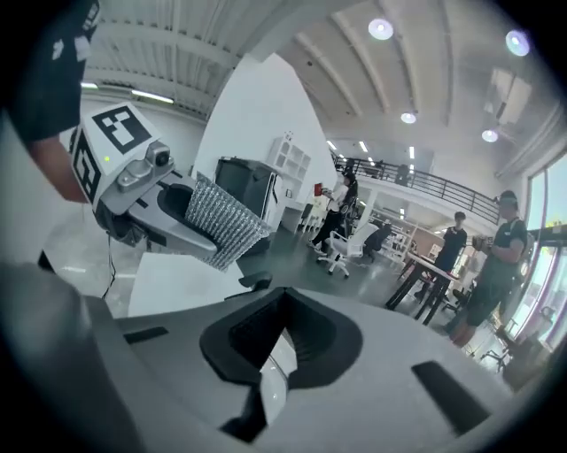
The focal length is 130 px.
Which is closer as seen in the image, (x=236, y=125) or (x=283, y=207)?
(x=236, y=125)

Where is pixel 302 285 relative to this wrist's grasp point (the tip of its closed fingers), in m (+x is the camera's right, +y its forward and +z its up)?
(0.197, 1.339, -0.692)

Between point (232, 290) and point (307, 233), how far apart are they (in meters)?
3.23

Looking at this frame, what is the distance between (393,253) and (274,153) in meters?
4.86

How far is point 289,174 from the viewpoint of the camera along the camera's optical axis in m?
2.90

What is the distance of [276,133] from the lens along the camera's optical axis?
2.28 metres

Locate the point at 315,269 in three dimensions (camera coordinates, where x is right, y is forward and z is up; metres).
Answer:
(0.441, 1.880, -0.715)

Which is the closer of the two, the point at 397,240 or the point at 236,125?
the point at 236,125

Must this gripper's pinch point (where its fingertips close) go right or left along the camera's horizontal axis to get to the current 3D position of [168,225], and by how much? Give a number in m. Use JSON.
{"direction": "left", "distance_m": 0.102}

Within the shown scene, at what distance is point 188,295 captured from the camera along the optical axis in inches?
13.37

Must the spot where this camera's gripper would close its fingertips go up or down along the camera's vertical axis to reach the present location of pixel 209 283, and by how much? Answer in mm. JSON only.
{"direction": "down", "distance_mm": 180}

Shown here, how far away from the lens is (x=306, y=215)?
3330 mm

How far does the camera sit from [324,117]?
468.8 cm

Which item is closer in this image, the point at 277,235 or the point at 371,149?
the point at 277,235

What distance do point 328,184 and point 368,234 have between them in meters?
2.43

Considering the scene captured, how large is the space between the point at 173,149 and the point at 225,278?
4379 mm

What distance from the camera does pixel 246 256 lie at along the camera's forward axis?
166.3 cm

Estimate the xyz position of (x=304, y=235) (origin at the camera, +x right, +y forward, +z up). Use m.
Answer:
(0.457, 3.299, -0.362)

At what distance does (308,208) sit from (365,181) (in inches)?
113.54

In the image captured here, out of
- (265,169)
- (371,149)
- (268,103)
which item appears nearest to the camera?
(265,169)

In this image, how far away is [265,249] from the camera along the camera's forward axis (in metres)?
1.91

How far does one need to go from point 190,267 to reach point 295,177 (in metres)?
2.91

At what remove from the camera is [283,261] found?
6.012 ft

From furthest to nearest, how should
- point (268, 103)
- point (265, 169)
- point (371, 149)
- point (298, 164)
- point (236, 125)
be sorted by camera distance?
point (371, 149)
point (298, 164)
point (268, 103)
point (236, 125)
point (265, 169)

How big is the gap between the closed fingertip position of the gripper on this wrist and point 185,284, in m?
0.47

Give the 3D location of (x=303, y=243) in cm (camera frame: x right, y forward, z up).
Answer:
(36.0, 272.7, -46.7)

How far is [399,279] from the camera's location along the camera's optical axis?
2.36 meters
